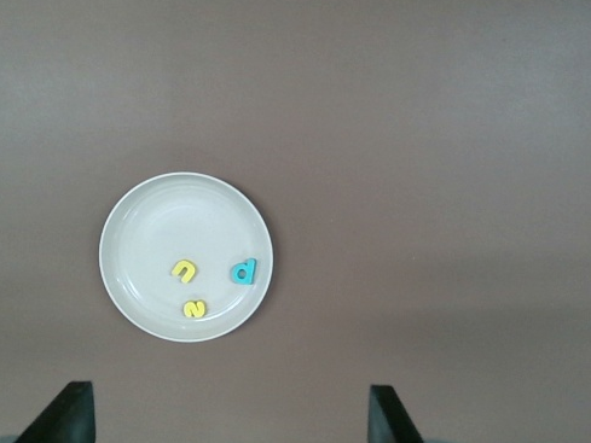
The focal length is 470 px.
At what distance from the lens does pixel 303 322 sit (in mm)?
566

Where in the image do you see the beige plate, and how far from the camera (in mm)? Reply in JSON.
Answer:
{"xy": [166, 223], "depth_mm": 537}

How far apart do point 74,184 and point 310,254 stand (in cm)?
28.9

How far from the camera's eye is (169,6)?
51.2 centimetres

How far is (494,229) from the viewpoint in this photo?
562 mm

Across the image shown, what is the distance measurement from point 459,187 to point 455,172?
0.019 metres

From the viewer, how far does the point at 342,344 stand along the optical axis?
572 millimetres

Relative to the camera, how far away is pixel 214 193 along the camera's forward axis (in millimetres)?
530

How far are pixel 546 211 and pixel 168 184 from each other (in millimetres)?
440

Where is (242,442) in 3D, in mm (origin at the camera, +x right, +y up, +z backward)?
(-68, -280, -583)

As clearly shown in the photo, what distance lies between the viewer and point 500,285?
57.1cm

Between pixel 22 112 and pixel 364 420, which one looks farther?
pixel 364 420

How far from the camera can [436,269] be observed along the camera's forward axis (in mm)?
565

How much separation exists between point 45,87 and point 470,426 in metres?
0.655

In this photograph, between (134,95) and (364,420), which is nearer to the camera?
(134,95)

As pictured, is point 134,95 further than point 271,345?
No

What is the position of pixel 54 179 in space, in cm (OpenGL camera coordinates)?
(-28.2, 5.0, -53.1)

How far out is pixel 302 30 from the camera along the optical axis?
1.714ft
